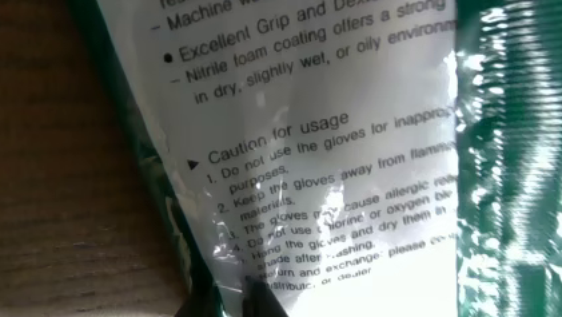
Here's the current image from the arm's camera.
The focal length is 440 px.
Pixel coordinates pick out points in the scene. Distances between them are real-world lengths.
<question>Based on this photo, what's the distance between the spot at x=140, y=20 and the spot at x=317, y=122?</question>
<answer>approximately 3.4cm</answer>
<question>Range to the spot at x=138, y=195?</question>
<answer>approximately 7.8cm</answer>
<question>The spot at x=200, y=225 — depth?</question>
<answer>approximately 8.1cm</answer>
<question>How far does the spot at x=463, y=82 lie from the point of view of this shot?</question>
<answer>approximately 7.9cm</answer>
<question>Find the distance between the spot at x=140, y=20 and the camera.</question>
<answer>approximately 6.2cm</answer>
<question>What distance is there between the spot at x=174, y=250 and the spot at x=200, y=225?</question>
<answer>approximately 0.9cm</answer>
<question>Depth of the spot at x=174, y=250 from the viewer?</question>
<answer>approximately 8.5cm</answer>
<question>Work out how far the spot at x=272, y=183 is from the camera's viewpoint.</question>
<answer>approximately 8.0cm</answer>
